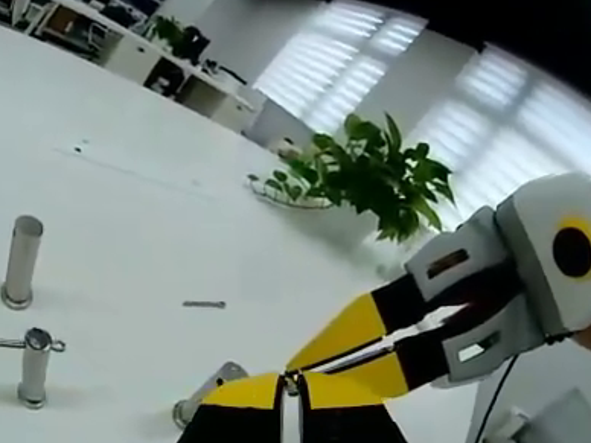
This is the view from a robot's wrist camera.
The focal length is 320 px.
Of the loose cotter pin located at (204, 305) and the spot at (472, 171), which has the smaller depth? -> the loose cotter pin located at (204, 305)
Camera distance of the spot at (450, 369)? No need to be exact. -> 12cm
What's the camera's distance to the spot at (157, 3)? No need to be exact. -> 373cm
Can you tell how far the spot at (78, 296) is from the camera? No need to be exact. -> 20cm
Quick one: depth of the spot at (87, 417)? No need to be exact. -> 13cm
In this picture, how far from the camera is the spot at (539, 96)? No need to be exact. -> 202cm
